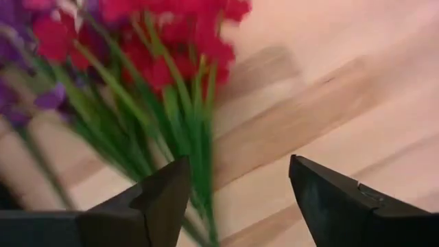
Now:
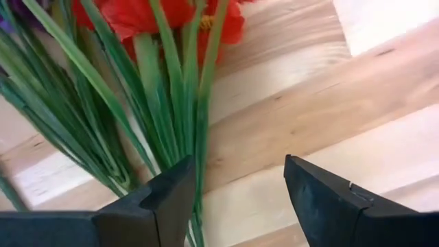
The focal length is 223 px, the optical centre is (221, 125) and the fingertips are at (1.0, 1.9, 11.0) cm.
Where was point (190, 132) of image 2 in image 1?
[202, 145]
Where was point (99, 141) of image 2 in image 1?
[139, 156]
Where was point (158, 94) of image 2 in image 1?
[178, 120]
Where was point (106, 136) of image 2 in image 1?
[144, 153]
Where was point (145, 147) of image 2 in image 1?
[170, 159]
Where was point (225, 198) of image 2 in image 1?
[229, 194]
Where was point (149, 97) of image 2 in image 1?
[173, 123]
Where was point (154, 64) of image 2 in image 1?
[174, 102]
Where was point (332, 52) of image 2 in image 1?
[293, 83]
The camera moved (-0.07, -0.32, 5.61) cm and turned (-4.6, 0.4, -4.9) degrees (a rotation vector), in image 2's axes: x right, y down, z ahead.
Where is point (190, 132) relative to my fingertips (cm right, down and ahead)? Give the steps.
Same point in image 1: (202, 145)
Lens distortion: small, but the point shifts too little to triangulate reliably
Depth ≈ 11.6 cm
Right of the camera = (x − centre x) × depth ÷ focal length = (190 − 221) × 11.6 ÷ 223 = -1.6 cm
Down from the camera = (y − centre y) × depth ÷ focal length = (132 − 125) × 11.6 ÷ 223 = 0.4 cm
From the fingertips = (right, down, depth) − fingertips = (-1.6, 0.4, 11.6) − (1.0, 1.9, 11.0) = (-2.6, -1.5, 0.6) cm
Between the fingers? maybe
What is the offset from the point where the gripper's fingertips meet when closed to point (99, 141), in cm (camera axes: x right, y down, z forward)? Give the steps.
Same point in image 1: (139, 156)
Lens distortion: small
Corrected for the turn = (139, 156) rotated by (4.6, -0.4, 4.9) degrees = (136, 131)
Parallax in x = 136 − 99 = 37 px
Pixels from centre = 136 − 221 = -85 px
Depth = (focal length × move right − pixels from centre × move ahead) ÷ parallax = (223 × (-0.07) − (-85) × 5.61) ÷ 37 = (-15.61 − (-476.85)) ÷ 37 = 461.24 ÷ 37 = 12.5 cm
Right of the camera = (x − centre x) × depth ÷ focal length = (99 − 221) × 12.5 ÷ 223 = -6.8 cm
Down from the camera = (y − centre y) × depth ÷ focal length = (141 − 125) × 12.5 ÷ 223 = 0.9 cm
From the fingertips = (right, down, depth) − fingertips = (-6.8, 0.9, 12.5) − (1.0, 1.9, 11.0) = (-7.8, -1.0, 1.5) cm
Between the fingers? no
